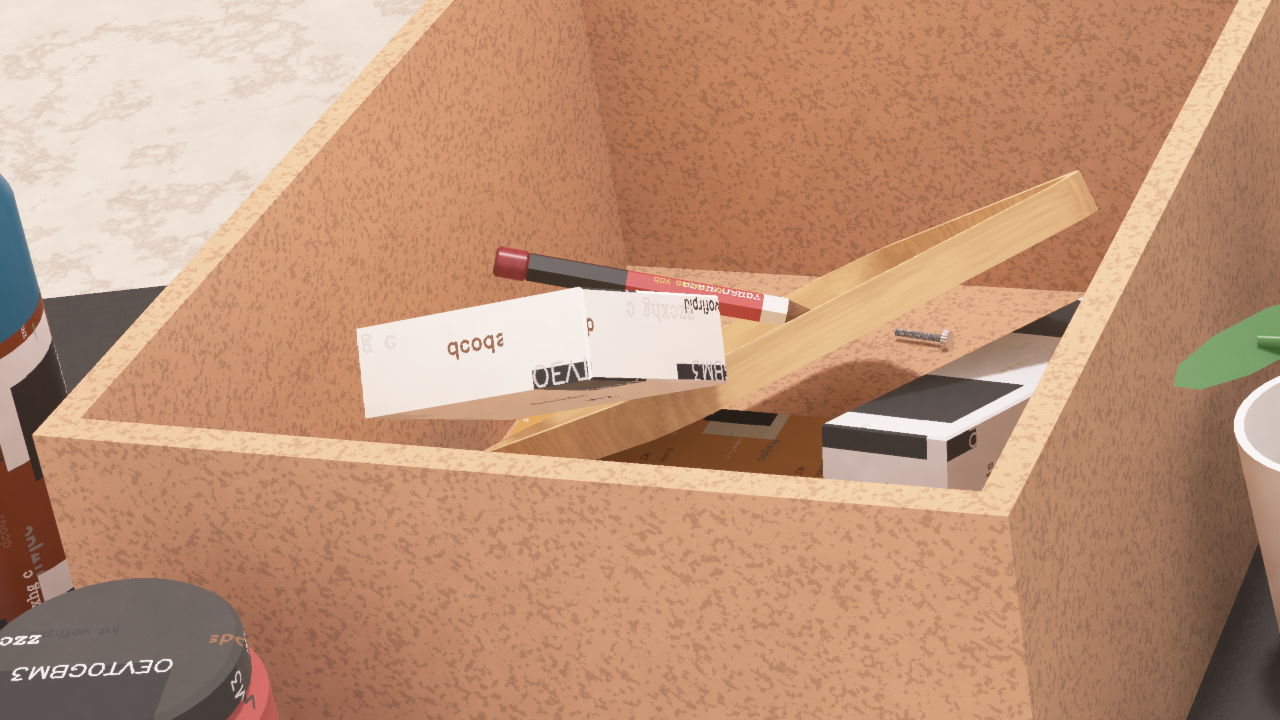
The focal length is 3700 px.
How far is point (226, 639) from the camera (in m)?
1.022
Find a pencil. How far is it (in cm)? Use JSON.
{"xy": [623, 279], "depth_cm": 126.6}
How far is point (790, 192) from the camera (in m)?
1.427
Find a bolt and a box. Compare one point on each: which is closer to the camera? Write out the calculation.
Bolt: pixel (942, 338), depth ~ 137.8 cm
Box: pixel (541, 355), depth ~ 107.9 cm
Comparison: 107.9 < 137.8
Closer: box
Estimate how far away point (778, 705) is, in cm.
104.2
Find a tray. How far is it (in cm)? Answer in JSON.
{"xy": [824, 321], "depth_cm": 116.3}
